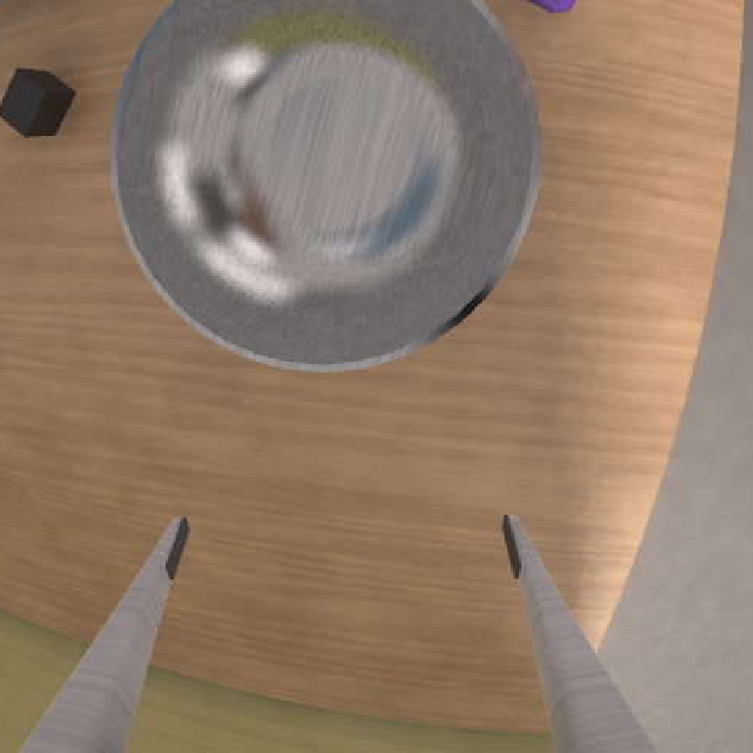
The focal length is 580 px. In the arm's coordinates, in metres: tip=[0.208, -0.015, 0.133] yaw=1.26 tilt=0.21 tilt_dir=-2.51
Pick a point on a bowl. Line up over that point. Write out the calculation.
Bowl: at (325, 171)
Spot straight below the gripper: (402, 361)
Error right in the image ≈ -0.031 m
Error up in the image ≈ 0.084 m
Image right, in the arm's axes = (cos(yaw), sin(yaw)) = (cos(1.26), sin(1.26)) = (0.306, 0.952)
Image up, in the arm's axes = (-sin(yaw), cos(yaw)) = (-0.952, 0.306)
Move = error right × image right + error up × image up = -0.031 × (0.306, 0.952) + 0.084 × (-0.952, 0.306) = (-0.089, -0.004) m
New position = tip + move = (0.208, -0.015) + (-0.089, -0.004) = (0.119, -0.019) m
Length of the move = √((-0.089)² + (-0.004)²) = 0.089 m
Lined up already (within 0.02 m)? 0.089 ≥ 0.02, so no
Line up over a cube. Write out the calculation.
Cube: at (35, 102)
Spot straight below the gripper: (402, 361)
Error right in the image ≈ -0.164 m
Error up in the image ≈ 0.128 m
Image right, in the arm's axes = (cos(yaw), sin(yaw)) = (cos(1.26), sin(1.26)) = (0.306, 0.952)
Image up, in the arm's axes = (-sin(yaw), cos(yaw)) = (-0.952, 0.306)
Move = error right × image right + error up × image up = -0.164 × (0.306, 0.952) + 0.128 × (-0.952, 0.306) = (-0.172, -0.117) m
New position = tip + move = (0.208, -0.015) + (-0.172, -0.117) = (0.036, -0.132) m
Length of the move = √((-0.172)² + (-0.117)²) = 0.208 m
Lined up already (within 0.02 m)? 0.208 ≥ 0.02, so no
